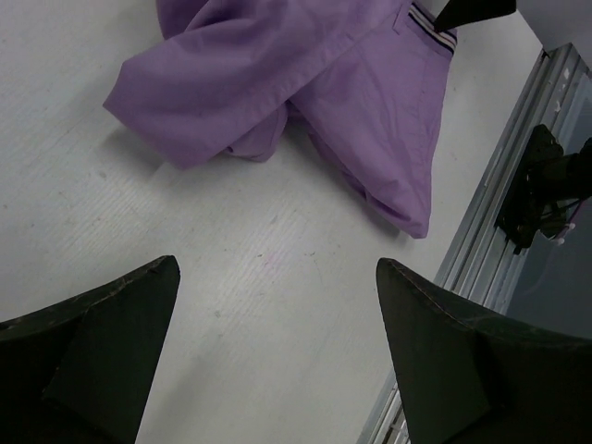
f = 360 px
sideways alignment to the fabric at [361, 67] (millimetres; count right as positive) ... 80
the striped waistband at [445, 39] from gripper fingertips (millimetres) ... 440
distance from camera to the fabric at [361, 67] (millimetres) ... 382
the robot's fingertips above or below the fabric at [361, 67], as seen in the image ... below
